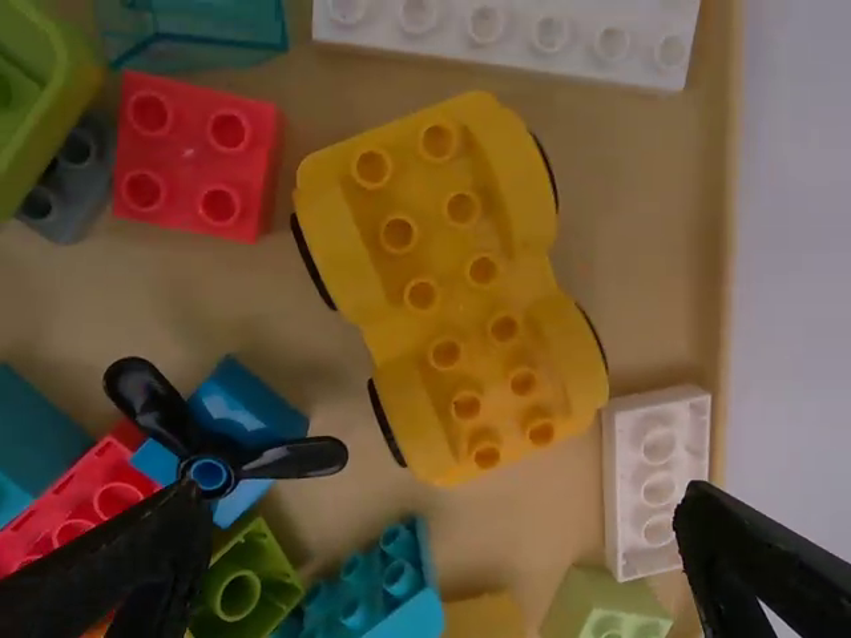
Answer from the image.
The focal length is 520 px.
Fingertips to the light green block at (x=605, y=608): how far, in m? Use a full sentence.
The Euclidean distance from the gripper fingertips to the light green block at (x=605, y=608) is 0.113 m.
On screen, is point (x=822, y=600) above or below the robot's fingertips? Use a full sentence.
In the photo, point (x=822, y=600) is below the robot's fingertips.
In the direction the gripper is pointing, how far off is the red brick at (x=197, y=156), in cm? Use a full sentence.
Depth-wise, along the approach, the red brick at (x=197, y=156) lies in front of the fingers by 5.0 cm.
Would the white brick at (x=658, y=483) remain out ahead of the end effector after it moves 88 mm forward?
no
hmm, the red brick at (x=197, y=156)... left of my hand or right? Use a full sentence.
In the photo, the red brick at (x=197, y=156) is found to the left of the gripper.
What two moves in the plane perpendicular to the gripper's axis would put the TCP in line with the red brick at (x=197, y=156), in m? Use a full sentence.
To line the gripper up with the red brick at (x=197, y=156) in its own frame, it should move 0.054 m left and 0.056 m up.
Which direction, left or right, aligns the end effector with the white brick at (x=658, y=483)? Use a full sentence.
From the hand's current position, the white brick at (x=658, y=483) is to the right.
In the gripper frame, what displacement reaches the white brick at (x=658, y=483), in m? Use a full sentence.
In the tool frame, the offset from the fingertips to the white brick at (x=658, y=483) is 0.072 m right, 0.049 m down and 0.059 m forward.
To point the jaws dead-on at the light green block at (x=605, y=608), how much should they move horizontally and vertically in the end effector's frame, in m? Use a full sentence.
In the tool frame, pointing the fingers straight at the light green block at (x=605, y=608) calls for a shift of 0.056 m right and 0.088 m down.
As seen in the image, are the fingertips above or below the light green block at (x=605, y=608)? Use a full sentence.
The fingertips appear above the light green block at (x=605, y=608) in the image.
